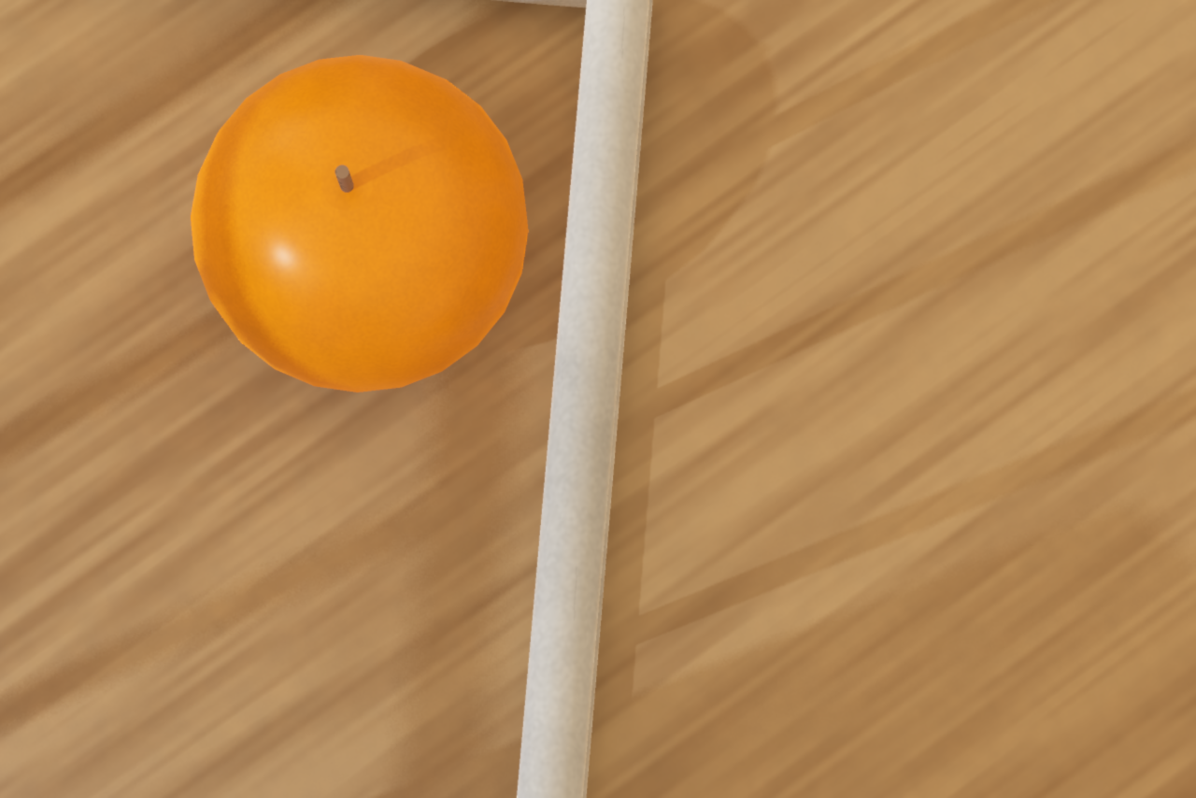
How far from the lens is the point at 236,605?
532 mm

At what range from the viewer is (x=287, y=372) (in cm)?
51.1

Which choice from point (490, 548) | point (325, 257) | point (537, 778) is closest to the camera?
point (537, 778)

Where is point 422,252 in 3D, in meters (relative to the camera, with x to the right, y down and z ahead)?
(-0.032, -0.027, 0.488)

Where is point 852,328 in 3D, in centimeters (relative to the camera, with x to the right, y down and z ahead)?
(5.2, -1.4, 54.2)

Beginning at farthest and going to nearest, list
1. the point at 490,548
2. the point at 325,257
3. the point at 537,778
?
the point at 490,548
the point at 325,257
the point at 537,778

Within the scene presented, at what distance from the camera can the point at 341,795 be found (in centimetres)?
52.6

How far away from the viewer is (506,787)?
1.727ft

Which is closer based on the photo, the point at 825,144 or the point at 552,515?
the point at 552,515

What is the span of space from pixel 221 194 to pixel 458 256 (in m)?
0.05

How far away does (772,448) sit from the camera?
0.54 meters

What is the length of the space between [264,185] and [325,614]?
93 mm

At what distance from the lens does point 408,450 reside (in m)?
0.54

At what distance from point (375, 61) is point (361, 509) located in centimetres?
9.2

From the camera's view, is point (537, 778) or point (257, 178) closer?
point (537, 778)

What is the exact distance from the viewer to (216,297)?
19.83 inches

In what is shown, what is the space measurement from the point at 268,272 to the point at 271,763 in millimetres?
103

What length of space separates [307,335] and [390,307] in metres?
0.02

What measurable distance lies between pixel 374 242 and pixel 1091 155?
157 millimetres

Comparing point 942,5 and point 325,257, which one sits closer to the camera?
point 325,257

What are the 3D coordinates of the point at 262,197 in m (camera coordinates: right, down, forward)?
(-0.062, -0.037, 0.489)

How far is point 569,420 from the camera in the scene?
0.33m

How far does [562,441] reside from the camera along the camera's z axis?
0.33 m
